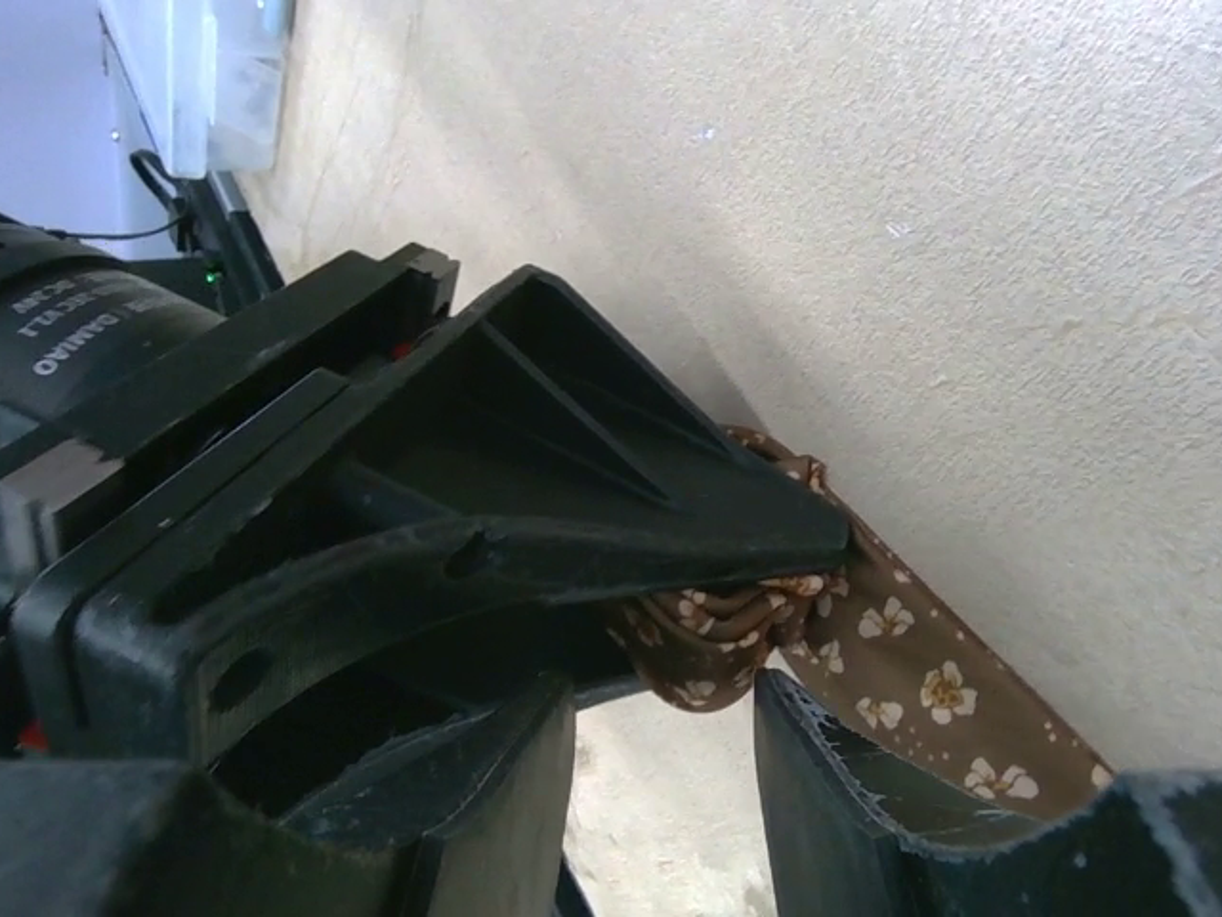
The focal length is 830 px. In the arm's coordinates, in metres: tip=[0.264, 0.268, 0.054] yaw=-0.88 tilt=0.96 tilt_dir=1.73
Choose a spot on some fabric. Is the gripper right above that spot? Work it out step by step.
Fabric: pixel (894, 663)
Where the gripper would land: (832, 595)
Offset right in the image ≈ 0.020 m
Offset up in the image ≈ -0.005 m
Image right, in the arm's axes = (cos(yaw), sin(yaw)) = (cos(-0.88), sin(-0.88)) = (0.637, -0.771)
Image up, in the arm's axes = (-sin(yaw), cos(yaw)) = (0.771, 0.637)
Move = offset right * image right + offset up * image up = 0.020 * (0.637, -0.771) + (-0.005) * (0.771, 0.637) = (0.009, -0.019) m
New position = tip + move = (0.264, 0.268) + (0.009, -0.019) = (0.273, 0.249) m
Length of the move = sqrt(0.009^2 + (-0.019)^2) = 0.021 m
Lined up (within 0.02 m)? 0.021 >= 0.02, so no
